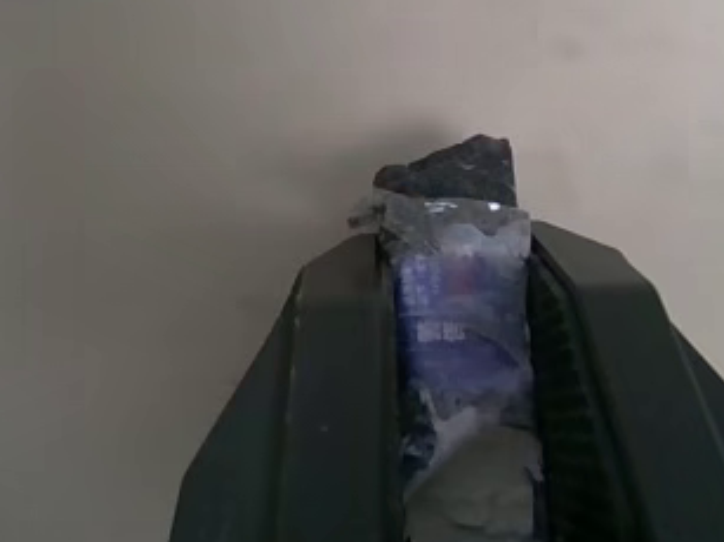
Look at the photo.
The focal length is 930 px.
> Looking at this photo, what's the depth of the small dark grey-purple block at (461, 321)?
Its depth is about 85 millimeters.
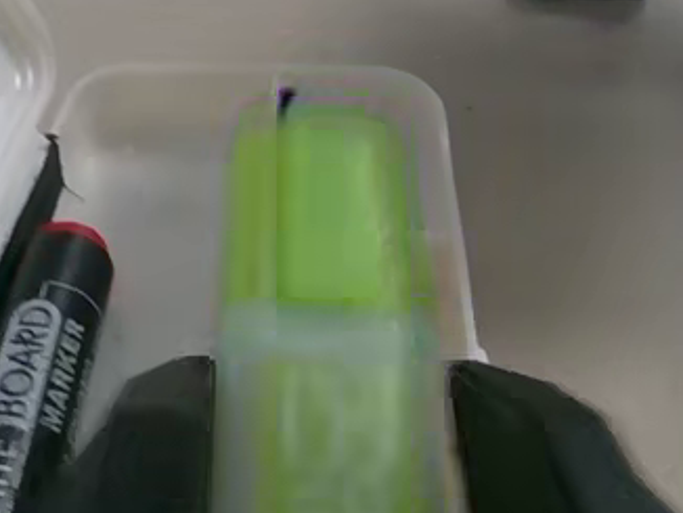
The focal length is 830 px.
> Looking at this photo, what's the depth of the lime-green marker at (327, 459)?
Its depth is about 94 millimeters.
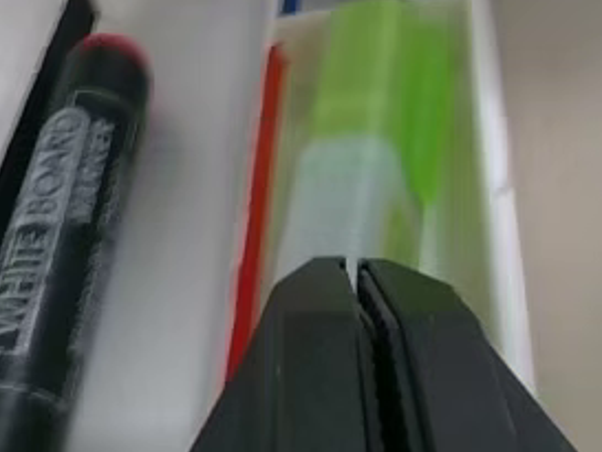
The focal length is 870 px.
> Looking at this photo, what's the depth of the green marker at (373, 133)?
Its depth is about 128 millimeters.
